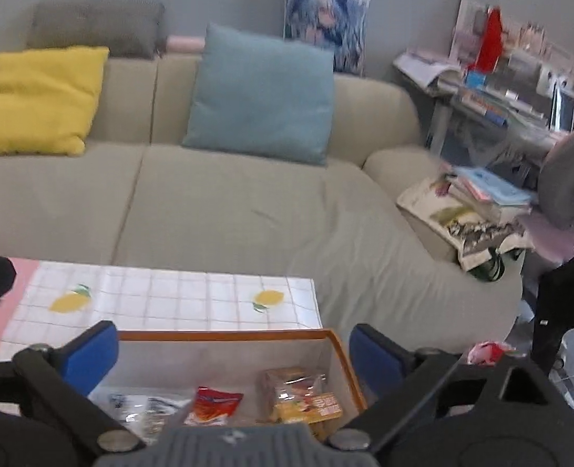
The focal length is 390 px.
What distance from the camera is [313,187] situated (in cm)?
103.2

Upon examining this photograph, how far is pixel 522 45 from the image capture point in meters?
1.312

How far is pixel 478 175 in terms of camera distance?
3.397 ft

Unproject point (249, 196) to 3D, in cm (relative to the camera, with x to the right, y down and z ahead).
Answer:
(-8.8, -8.8, 93.8)

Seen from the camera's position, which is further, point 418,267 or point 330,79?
point 330,79

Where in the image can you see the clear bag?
(297, 397)

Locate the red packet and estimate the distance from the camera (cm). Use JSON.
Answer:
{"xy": [215, 405], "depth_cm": 44.6}

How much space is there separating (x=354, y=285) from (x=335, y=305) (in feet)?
0.187

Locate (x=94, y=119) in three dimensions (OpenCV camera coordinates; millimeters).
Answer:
(-617, -376, 1135)

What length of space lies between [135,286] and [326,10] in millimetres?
1143

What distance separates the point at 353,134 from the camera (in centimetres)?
134.9

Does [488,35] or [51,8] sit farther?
[488,35]

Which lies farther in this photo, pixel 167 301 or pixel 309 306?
pixel 309 306

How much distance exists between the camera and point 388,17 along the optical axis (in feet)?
4.457

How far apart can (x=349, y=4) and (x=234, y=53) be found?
49.3cm

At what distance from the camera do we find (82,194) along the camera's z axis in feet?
2.714

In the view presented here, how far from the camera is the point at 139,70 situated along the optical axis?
116.7 centimetres

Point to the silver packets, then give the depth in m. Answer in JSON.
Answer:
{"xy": [142, 407], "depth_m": 0.377}

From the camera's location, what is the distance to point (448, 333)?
88.7 centimetres

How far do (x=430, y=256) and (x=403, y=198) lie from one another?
250 mm
